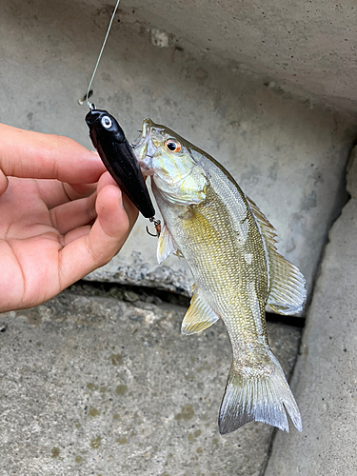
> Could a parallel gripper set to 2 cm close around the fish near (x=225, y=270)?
No
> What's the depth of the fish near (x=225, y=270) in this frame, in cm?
29.0 cm
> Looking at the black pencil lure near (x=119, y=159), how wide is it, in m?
0.015 m
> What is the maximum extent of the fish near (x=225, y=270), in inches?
7.3 in
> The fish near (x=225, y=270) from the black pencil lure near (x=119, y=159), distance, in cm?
8.4 cm
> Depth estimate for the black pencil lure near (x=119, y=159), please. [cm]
25.6 cm
